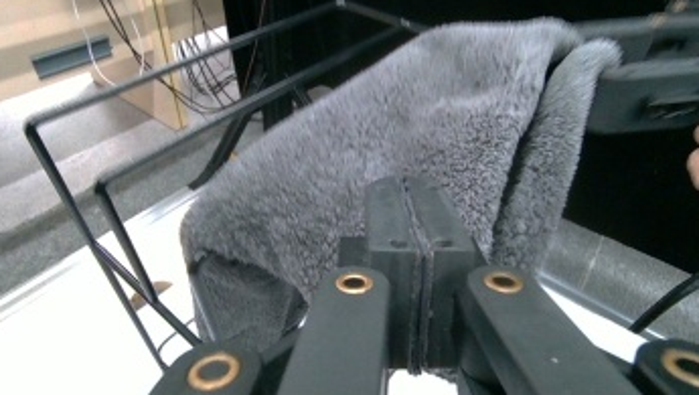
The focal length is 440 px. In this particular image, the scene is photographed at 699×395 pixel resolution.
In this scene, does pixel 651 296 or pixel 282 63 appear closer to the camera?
pixel 651 296

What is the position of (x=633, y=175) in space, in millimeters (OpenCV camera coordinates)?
(723, -57, 1102)

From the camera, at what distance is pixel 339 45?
1.364m

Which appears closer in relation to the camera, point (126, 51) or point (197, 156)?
point (126, 51)

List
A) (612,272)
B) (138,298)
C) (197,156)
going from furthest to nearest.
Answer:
1. (197,156)
2. (612,272)
3. (138,298)

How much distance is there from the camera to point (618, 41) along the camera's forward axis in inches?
7.20

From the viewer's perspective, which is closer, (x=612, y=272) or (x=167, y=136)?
(x=612, y=272)

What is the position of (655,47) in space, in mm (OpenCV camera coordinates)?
(136, -67, 190)

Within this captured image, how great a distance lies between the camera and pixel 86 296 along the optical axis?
0.441 m

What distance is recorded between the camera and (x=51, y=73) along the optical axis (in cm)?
124.2

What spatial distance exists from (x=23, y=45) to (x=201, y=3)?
0.562 m

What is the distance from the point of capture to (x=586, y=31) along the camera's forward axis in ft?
0.596

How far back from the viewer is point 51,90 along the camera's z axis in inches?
71.85

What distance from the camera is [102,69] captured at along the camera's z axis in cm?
135.9

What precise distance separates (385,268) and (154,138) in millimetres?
1725

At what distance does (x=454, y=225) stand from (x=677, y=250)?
135.9cm

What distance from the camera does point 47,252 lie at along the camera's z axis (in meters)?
1.222

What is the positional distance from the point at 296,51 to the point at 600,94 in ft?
4.520

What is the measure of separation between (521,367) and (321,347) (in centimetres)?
2.5

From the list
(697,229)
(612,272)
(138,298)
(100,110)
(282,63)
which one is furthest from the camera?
(100,110)

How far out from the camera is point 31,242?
4.085 feet

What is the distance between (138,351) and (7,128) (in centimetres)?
168.4

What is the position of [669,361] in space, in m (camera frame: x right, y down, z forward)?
(0.042, 0.021, 0.056)
